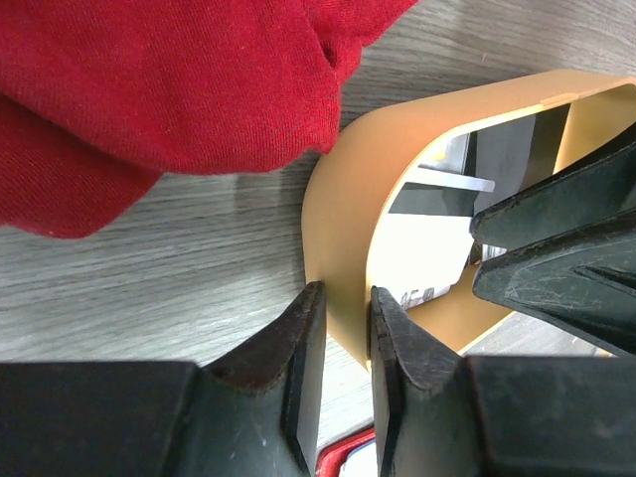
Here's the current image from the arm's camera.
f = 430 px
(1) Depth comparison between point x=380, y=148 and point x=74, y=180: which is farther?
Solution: point x=380, y=148
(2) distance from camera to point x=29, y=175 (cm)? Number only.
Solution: 8.4
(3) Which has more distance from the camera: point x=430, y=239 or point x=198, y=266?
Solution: point x=430, y=239
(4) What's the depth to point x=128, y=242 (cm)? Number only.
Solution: 12.5
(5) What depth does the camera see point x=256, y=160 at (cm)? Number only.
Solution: 10.7
